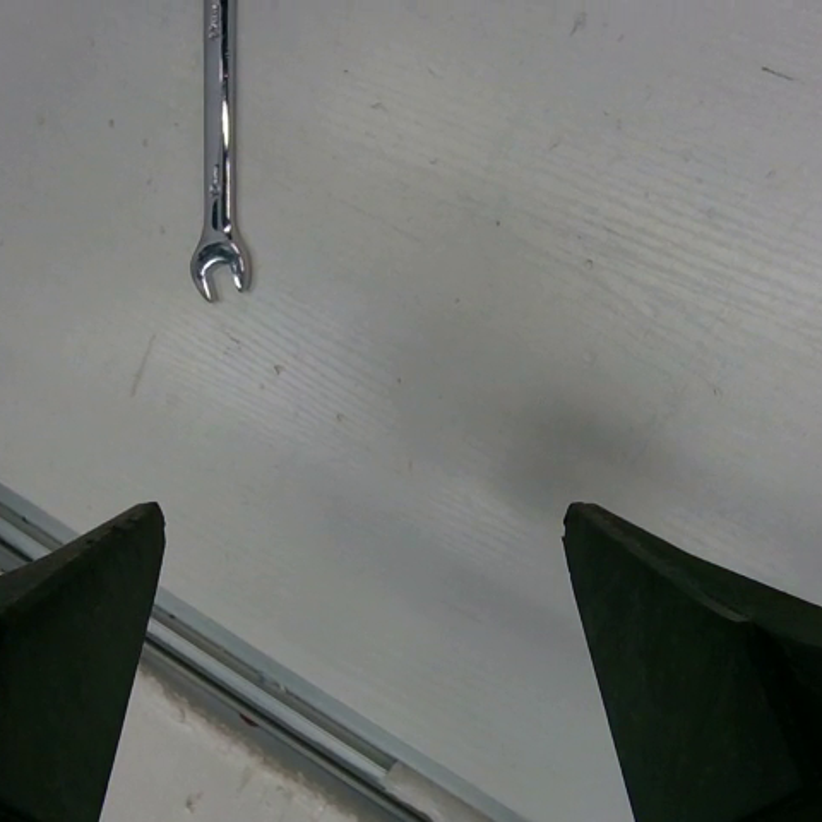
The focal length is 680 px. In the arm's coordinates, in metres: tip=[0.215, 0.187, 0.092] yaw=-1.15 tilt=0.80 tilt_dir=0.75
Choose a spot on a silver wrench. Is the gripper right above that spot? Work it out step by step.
Silver wrench: at (218, 154)
Going straight down, the gripper lands at: (454, 451)
Error right in the picture ≈ -0.091 m
Error up in the picture ≈ 0.113 m
Picture right, in the arm's axes = (cos(yaw), sin(yaw)) = (cos(-1.15), sin(-1.15)) = (0.408, -0.913)
Picture up, in the arm's axes = (-sin(yaw), cos(yaw)) = (0.913, 0.408)
Move = error right × picture right + error up × picture up = -0.091 × (0.408, -0.913) + 0.113 × (0.913, 0.408) = (0.066, 0.129) m
New position = tip + move = (0.215, 0.187) + (0.066, 0.129) = (0.281, 0.316) m
Distance to move = √(0.066² + 0.129²) = 0.145 m
Lined up (within 0.02 m)? 0.145 ≥ 0.02, so no
